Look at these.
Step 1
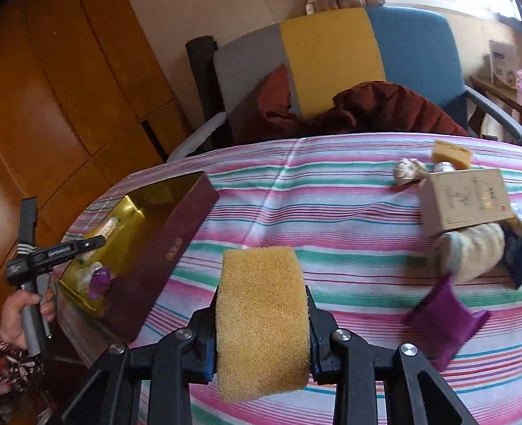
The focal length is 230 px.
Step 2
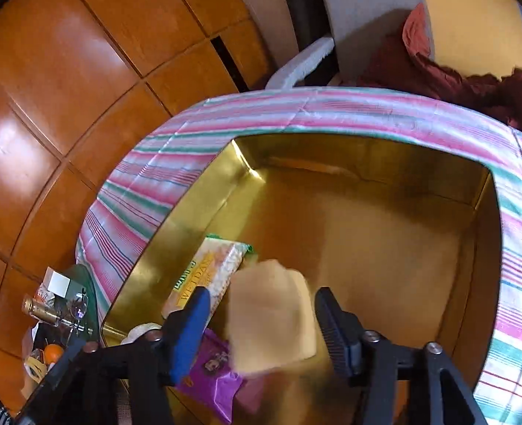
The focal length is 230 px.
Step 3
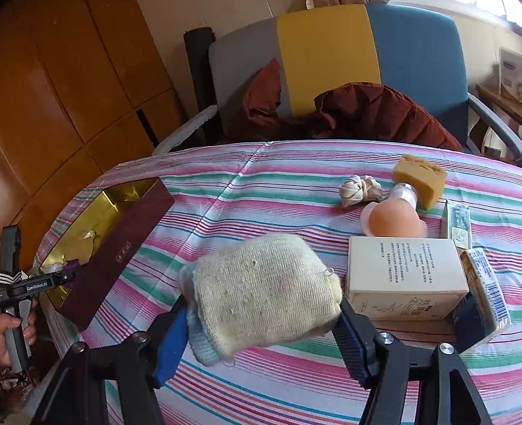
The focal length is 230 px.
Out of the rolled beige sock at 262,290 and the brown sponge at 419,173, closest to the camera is the rolled beige sock.
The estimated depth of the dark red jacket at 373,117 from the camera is 46 cm.
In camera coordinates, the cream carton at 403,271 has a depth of 13 cm.
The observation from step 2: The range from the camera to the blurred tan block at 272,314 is 15 cm.
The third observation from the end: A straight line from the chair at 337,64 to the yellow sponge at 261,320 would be 96 cm long.
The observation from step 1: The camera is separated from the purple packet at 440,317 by 11 cm.
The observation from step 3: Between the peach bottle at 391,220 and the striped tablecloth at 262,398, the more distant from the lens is the peach bottle.
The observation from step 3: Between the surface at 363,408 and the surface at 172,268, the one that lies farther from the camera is the surface at 172,268.
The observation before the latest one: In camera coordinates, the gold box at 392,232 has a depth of 17 cm.
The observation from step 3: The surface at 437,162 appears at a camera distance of 28 cm.
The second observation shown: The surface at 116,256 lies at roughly 32 cm from the camera.
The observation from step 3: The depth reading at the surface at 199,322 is 9 cm.
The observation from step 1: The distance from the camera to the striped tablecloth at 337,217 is 26 cm.
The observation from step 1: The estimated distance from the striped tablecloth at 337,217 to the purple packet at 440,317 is 17 cm.
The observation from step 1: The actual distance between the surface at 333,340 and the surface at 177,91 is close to 167 cm.
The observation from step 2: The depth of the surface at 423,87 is 37 cm.
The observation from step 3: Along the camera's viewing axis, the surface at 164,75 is 125 cm out.
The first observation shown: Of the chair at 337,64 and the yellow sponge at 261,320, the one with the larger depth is the chair.
